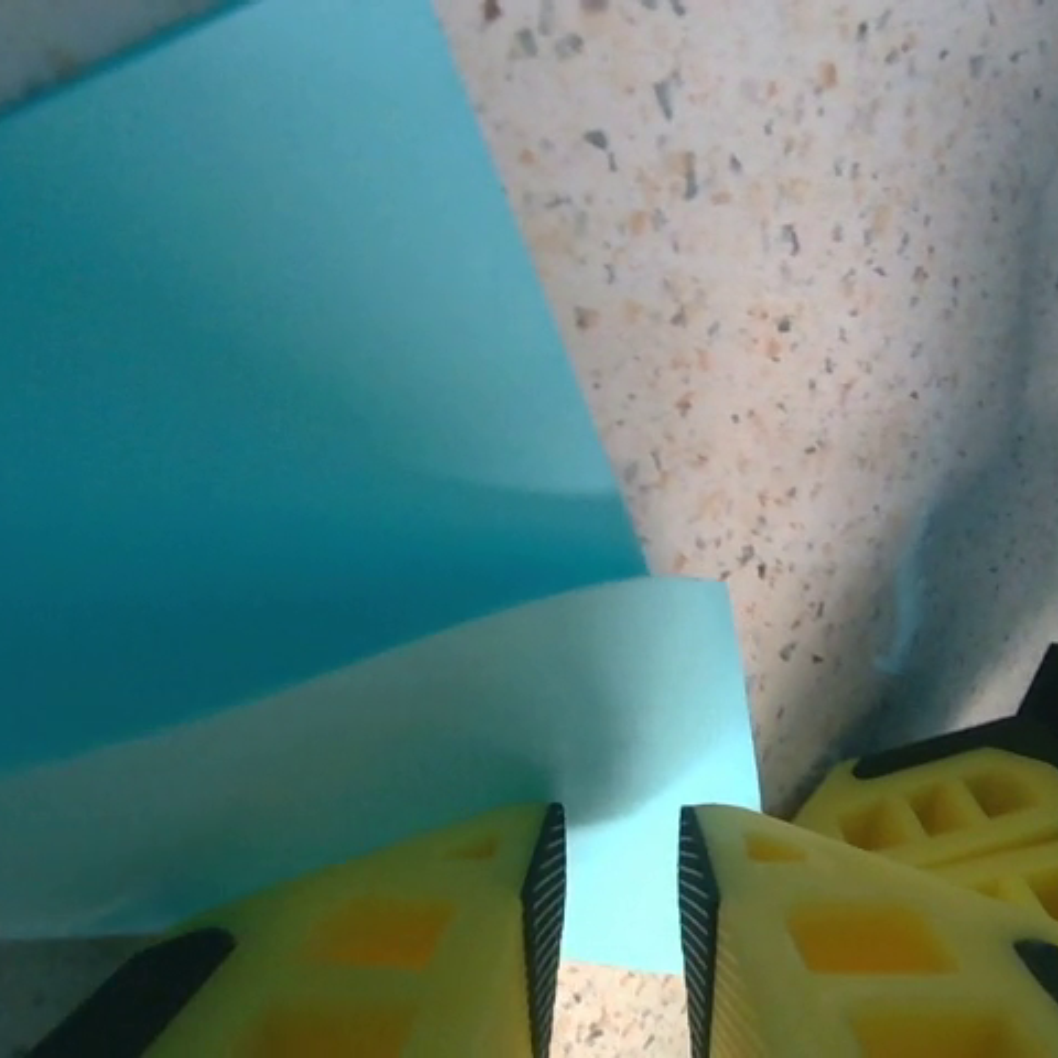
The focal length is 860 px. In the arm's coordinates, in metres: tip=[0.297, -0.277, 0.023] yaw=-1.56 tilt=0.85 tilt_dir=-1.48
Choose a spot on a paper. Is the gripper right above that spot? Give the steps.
Paper: at (250, 430)
Going straight down, the gripper lands at: (582, 817)
Gap right in the picture ≈ -0.027 m
Gap up in the picture ≈ 0.051 m
Picture right, in the arm's axes = (cos(yaw), sin(yaw)) = (cos(-1.56), sin(-1.56)) = (0.011, -1.000)
Picture up, in the arm's axes = (-sin(yaw), cos(yaw)) = (1.000, 0.011)
Move = gap right * picture right + gap up * picture up = -0.027 * (0.011, -1.000) + 0.051 * (1.000, 0.011) = (0.051, 0.028) m
Goal = tip + move = (0.297, -0.277) + (0.051, 0.028) = (0.348, -0.249) m
Distance to move = sqrt(0.051^2 + 0.028^2) = 0.058 m
Lined up (within 0.02 m)? 0.058 >= 0.02, so no
